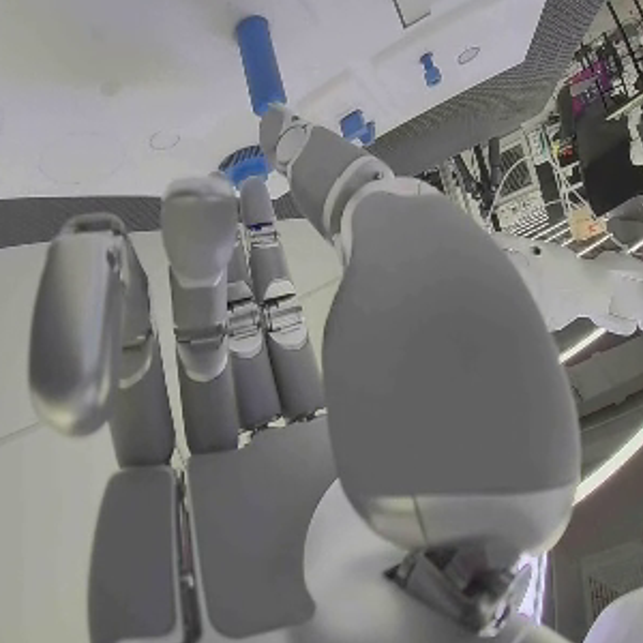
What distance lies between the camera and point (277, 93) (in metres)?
0.108

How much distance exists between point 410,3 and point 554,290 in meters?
0.380

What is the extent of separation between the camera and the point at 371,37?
0.149m

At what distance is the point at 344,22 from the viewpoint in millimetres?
131

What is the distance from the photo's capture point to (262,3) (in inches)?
4.03

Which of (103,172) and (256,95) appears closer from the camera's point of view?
(256,95)

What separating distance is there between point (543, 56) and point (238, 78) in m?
0.367

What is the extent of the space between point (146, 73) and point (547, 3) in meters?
0.317

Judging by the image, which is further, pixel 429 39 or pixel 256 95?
pixel 429 39

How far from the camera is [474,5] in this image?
0.129 metres

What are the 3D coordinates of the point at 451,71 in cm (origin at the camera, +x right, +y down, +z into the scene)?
(12.5, -18.6, 21.4)

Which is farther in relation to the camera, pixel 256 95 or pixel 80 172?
pixel 80 172

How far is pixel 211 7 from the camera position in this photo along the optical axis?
3.71 inches

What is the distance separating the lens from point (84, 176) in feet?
0.585

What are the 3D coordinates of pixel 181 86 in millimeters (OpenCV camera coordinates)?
(-87, -108, 138)

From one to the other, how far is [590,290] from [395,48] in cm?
43.1

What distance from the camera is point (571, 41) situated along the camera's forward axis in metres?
0.195

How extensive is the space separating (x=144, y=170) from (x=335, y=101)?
175 millimetres

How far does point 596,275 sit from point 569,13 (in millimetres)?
337

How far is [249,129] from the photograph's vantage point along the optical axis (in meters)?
0.218

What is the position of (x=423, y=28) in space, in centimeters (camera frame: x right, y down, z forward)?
(7.0, -15.8, 14.8)
